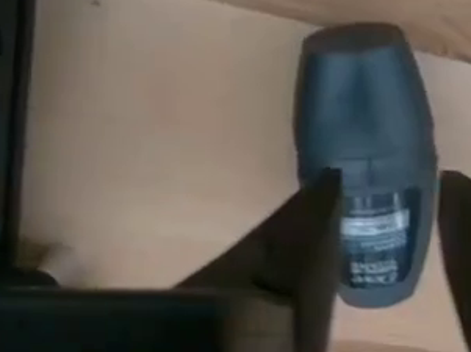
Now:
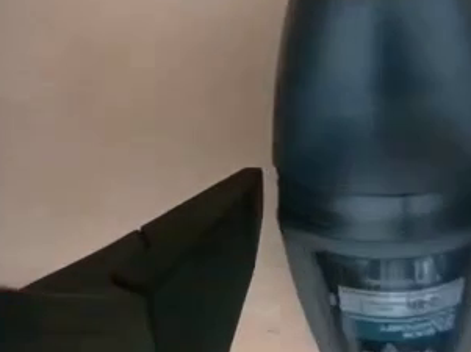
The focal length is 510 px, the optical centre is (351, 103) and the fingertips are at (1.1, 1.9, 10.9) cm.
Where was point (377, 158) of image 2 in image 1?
[353, 139]
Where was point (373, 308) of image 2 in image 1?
[355, 231]
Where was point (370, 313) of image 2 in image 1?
[354, 234]
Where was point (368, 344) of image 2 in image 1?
[354, 257]
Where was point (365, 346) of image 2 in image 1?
[352, 258]
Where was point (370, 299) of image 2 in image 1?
[353, 224]
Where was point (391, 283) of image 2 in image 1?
[365, 212]
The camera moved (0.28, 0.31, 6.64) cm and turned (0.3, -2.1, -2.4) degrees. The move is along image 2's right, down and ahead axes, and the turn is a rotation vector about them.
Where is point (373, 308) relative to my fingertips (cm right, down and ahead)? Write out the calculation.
In image 1: (355, 231)
Lens distortion: small
With the camera's turn undone = (355, 231) rotated by (-0.3, 2.1, 2.4) degrees = (368, 234)
Shift in y = 234 - 308 = -74 px
Pixels from centre = 234 - 103 = 131 px
Depth = (focal length * move down - pixels from centre * move ahead) / shift = (510 * 0.31 - 131 * 6.64) / (-74) = (158.1 - 869.84) / (-74) = -711.74 / (-74) = 9.6 cm
Right of the camera = (x - centre x) * depth / focal length = (373 - 351) * 9.6 / 510 = 0.4 cm
Down from the camera = (y - centre y) * depth / focal length = (308 - 103) * 9.6 / 510 = 3.9 cm
From the fingertips = (right, down, depth) - fingertips = (0.4, 3.9, 9.6) - (1.1, 1.9, 10.9) = (-0.7, 2.0, -1.3) cm
Between the fingers? maybe
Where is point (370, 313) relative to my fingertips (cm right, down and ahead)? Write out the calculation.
In image 1: (354, 234)
Lens distortion: small
With the camera's turn undone = (354, 234) rotated by (-0.3, 2.1, 2.4) degrees = (367, 237)
Shift in y = 237 - 313 = -76 px
Pixels from centre = 237 - 103 = 134 px
Depth = (focal length * move down - pixels from centre * move ahead) / shift = (510 * 0.31 - 134 * 6.64) / (-76) = (158.1 - 889.76) / (-76) = -731.66 / (-76) = 9.6 cm
Right of the camera = (x - centre x) * depth / focal length = (370 - 351) * 9.6 / 510 = 0.4 cm
Down from the camera = (y - centre y) * depth / focal length = (313 - 103) * 9.6 / 510 = 4.0 cm
From the fingertips = (right, down, depth) - fingertips = (0.4, 4.0, 9.6) - (1.1, 1.9, 10.9) = (-0.7, 2.1, -1.3) cm
Between the fingers? maybe
